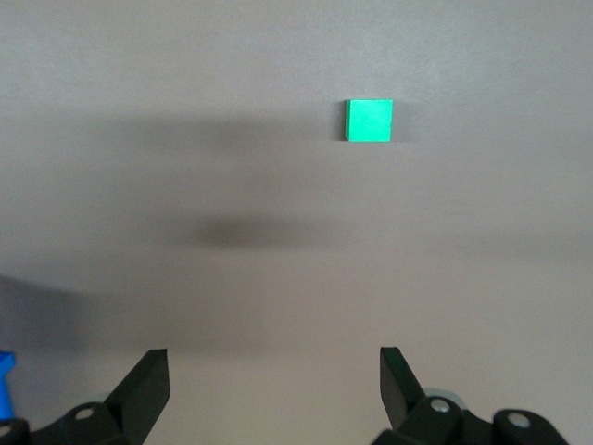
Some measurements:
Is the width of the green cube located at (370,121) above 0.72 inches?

Yes

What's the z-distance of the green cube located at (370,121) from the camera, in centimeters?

30.4 centimeters

